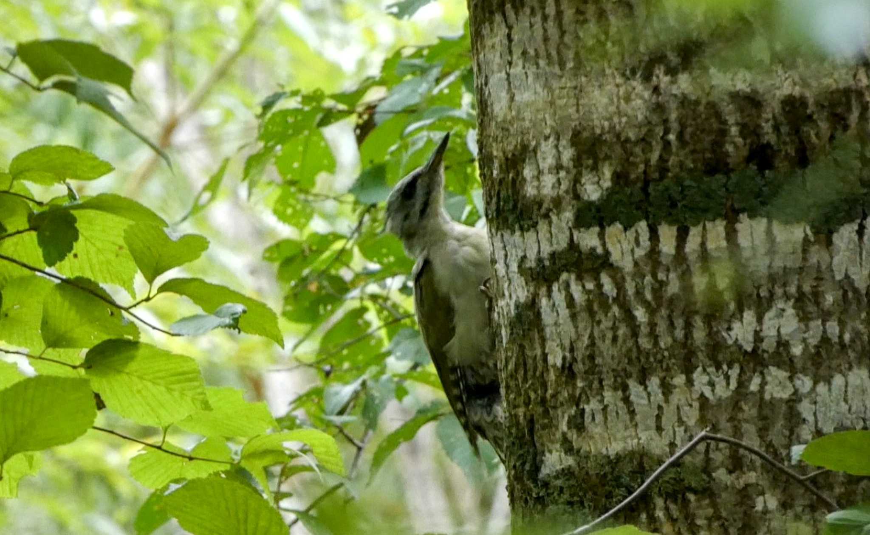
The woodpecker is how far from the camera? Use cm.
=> 111.8
